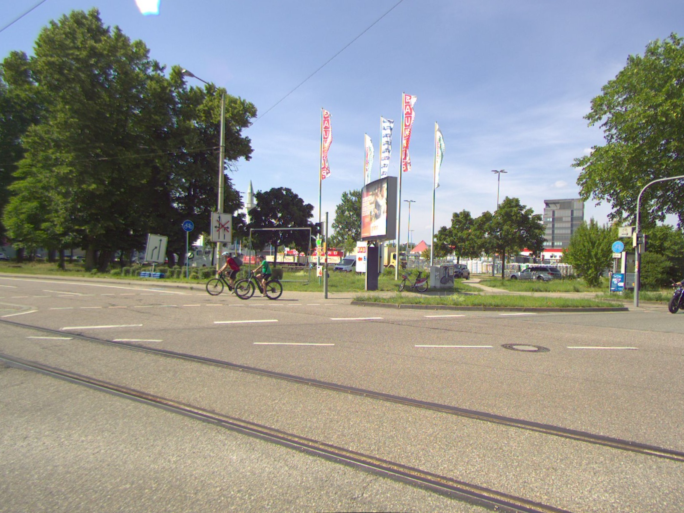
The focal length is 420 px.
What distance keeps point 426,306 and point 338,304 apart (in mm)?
3089

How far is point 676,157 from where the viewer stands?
19895mm

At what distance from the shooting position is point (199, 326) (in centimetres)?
923

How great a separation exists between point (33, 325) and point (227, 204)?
35803 millimetres

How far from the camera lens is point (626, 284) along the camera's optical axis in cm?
2183

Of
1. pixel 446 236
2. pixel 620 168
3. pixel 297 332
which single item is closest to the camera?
pixel 297 332

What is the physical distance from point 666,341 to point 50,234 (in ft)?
148

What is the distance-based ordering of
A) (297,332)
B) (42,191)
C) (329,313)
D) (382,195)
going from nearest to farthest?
(297,332)
(329,313)
(382,195)
(42,191)

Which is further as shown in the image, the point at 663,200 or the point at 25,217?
the point at 25,217

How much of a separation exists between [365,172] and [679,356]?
98.8 ft

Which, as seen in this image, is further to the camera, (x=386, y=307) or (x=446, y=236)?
(x=446, y=236)

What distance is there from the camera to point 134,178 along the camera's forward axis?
3734cm

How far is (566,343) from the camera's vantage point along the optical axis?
25.6ft

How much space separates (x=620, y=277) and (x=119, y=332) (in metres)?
22.3

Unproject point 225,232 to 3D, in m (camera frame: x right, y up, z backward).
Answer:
(-6.68, 1.32, -24.61)

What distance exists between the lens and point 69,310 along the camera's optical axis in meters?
11.5

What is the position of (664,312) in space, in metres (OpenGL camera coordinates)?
(11.21, -1.87, -13.95)

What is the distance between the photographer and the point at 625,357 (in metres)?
6.75

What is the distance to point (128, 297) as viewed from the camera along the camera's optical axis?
49.7 feet

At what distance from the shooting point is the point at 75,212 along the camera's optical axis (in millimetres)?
39005

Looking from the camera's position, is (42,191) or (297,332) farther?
(42,191)

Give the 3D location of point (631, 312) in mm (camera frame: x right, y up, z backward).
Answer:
(9891, -1846, -13788)

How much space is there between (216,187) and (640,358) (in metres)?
37.7
